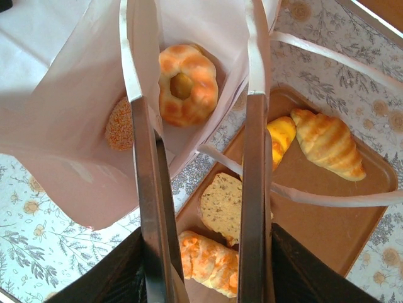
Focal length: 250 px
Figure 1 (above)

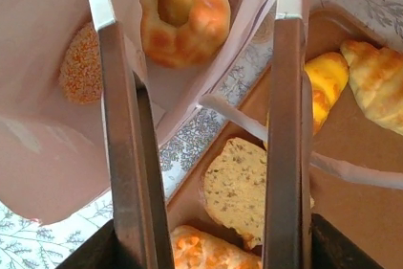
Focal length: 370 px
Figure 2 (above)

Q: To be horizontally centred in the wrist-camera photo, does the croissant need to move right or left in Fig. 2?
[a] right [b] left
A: [b]
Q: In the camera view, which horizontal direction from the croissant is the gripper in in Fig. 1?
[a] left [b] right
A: [a]
